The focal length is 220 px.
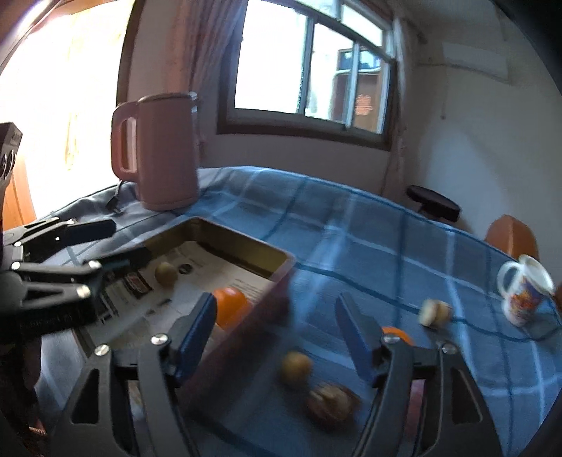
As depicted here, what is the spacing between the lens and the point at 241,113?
1093 mm

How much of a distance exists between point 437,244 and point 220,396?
38.6 cm

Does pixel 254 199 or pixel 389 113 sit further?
pixel 389 113

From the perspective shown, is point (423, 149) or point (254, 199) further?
point (423, 149)

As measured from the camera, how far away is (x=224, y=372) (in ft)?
0.47

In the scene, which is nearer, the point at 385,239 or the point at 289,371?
the point at 289,371

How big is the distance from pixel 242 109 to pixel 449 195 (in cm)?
222.3

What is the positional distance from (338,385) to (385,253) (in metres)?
0.23

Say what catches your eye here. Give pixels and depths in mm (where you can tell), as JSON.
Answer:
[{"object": "paper-lined tin", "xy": [278, 267]}, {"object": "small greenish fruit", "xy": [166, 275], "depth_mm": 209}]

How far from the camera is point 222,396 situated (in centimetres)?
12.5

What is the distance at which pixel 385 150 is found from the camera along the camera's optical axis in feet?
6.29

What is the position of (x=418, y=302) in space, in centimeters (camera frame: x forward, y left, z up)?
(22.7, -18.9, -8.0)

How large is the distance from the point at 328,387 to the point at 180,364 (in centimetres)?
11.0

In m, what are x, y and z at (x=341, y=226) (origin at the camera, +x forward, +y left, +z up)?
(0.347, -0.113, 0.024)

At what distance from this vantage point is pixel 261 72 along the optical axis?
1.04m

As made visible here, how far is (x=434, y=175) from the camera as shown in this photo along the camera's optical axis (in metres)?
1.84

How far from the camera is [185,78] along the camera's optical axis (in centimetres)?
71.4

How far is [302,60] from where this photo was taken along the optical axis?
110.9 centimetres
